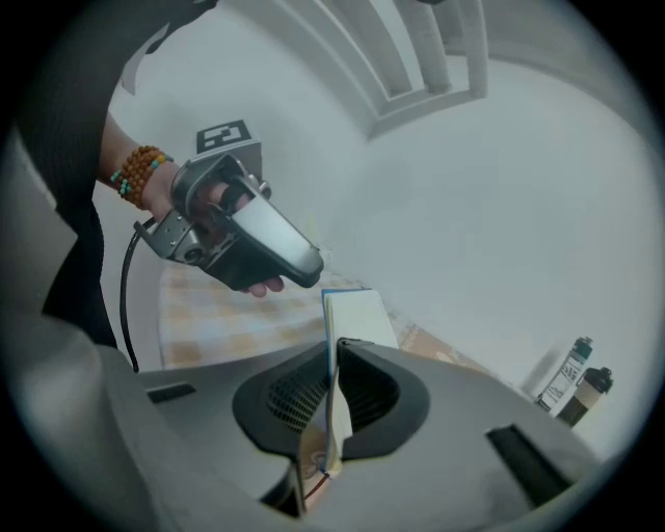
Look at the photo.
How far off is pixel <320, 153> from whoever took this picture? 21.9 in
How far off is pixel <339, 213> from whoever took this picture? 28.9 in
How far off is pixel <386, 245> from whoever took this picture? 23.1 in
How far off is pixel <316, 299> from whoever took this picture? 15.1 in
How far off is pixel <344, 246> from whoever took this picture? 27.4 in
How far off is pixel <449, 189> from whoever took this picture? 18.2 in
